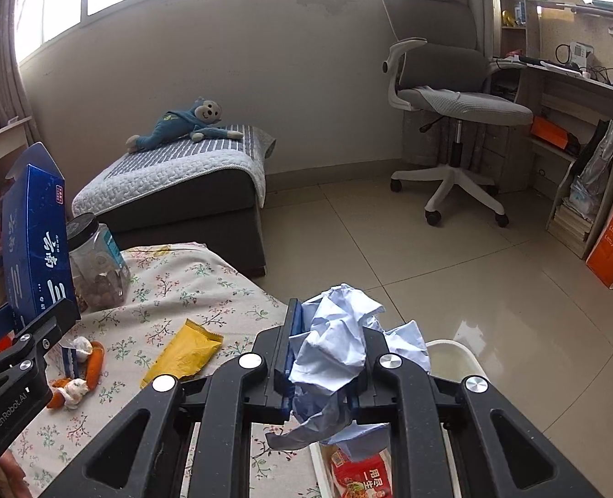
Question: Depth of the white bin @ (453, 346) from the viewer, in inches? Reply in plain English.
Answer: In camera coordinates, the white bin @ (453, 346) has a depth of 12.3 in.

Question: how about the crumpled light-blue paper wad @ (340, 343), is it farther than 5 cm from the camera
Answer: Yes

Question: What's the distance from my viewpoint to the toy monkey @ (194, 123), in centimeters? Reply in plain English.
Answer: The toy monkey @ (194, 123) sits 85.1 cm from the camera.

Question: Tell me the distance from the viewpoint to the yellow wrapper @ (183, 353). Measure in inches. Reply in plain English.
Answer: The yellow wrapper @ (183, 353) appears at a camera distance of 12.8 in.

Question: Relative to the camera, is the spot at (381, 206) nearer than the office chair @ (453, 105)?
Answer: No

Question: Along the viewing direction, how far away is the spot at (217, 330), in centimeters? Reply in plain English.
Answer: The depth of the spot at (217, 330) is 38.0 cm.

